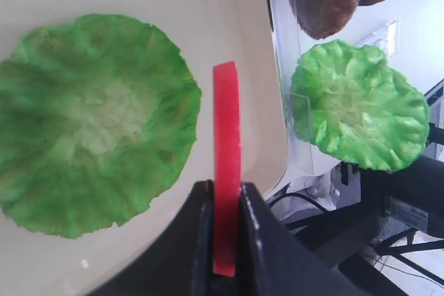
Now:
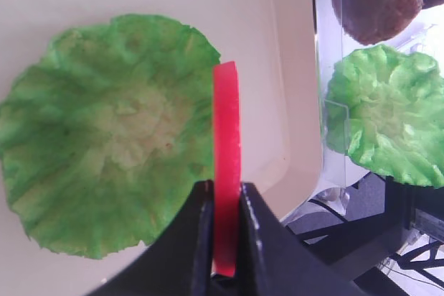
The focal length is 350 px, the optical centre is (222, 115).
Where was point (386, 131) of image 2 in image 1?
[347, 119]
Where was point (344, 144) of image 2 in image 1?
[309, 133]
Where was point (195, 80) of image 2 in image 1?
[158, 74]
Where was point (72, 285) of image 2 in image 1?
[51, 267]
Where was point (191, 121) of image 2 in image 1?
[157, 111]
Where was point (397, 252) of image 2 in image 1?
[376, 239]
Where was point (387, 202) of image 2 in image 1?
[363, 193]
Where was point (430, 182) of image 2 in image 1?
[389, 166]
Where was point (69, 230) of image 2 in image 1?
[45, 211]
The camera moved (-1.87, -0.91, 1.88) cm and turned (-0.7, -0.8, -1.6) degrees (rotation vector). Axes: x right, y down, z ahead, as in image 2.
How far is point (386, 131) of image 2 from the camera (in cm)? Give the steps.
Match in image 1: (347, 119)
Lens distortion: small
Corrected for the turn = (347, 119) rotated by (0.7, 0.8, 1.6) degrees = (352, 118)
Parallax in x = 352 - 386 = -34 px
Pixels from centre = 352 - 222 = 130 px
Depth = (focal length * move right - pixels from centre * move ahead) / parallax = (350 * (-1.87) - 130 * 1.88) / (-34) = (-654.5 - 244.4) / (-34) = -898.9 / (-34) = 26.4 cm
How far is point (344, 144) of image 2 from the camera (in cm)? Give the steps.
Match in image 1: (309, 133)
Lens distortion: small
Corrected for the turn = (309, 133) rotated by (0.7, 0.8, 1.6) degrees = (314, 131)
Parallax in x = 314 - 344 = -30 px
Pixels from centre = 314 - 222 = 92 px
Depth = (focal length * move right - pixels from centre * move ahead) / parallax = (350 * (-1.87) - 92 * 1.88) / (-30) = (-654.5 - 172.96) / (-30) = -827.46 / (-30) = 27.6 cm
